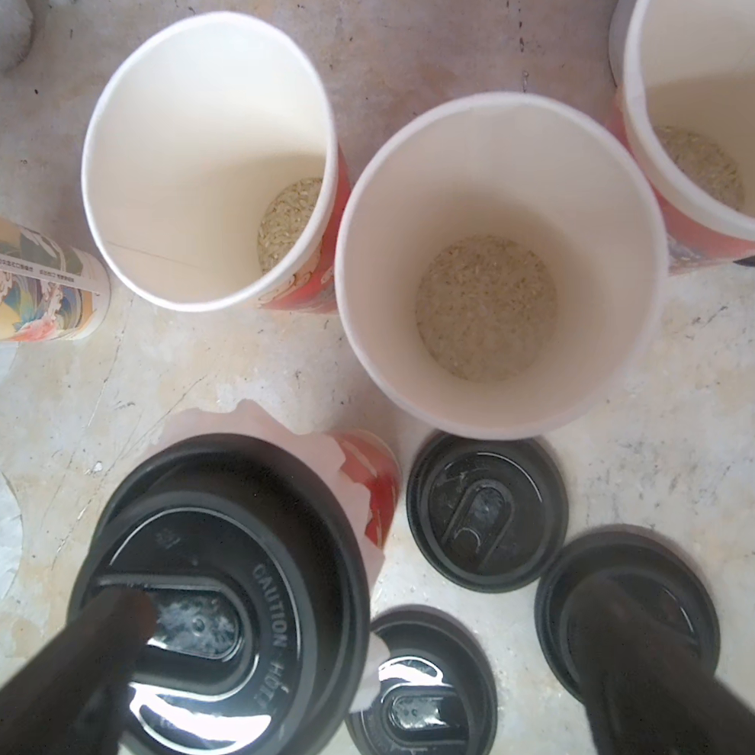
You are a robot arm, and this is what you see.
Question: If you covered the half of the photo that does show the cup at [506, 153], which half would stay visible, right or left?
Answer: Left.

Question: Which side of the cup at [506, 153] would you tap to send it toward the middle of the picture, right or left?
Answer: Right.

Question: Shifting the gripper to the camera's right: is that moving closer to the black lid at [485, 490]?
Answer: Yes.

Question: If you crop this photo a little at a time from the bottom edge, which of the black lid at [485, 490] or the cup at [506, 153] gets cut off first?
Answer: The black lid.

